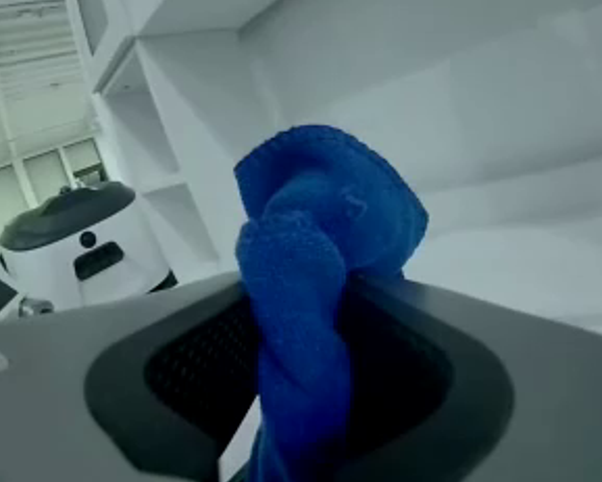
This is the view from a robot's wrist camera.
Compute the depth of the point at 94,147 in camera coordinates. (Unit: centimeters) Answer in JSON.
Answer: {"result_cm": 503.7}
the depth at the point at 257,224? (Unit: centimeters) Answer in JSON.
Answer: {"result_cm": 9.0}
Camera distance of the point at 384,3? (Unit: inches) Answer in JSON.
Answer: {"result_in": 15.0}
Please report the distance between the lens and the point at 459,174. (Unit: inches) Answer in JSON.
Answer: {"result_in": 18.7}
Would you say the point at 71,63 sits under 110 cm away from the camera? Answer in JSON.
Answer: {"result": false}
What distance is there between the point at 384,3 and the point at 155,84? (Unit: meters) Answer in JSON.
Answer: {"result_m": 0.405}
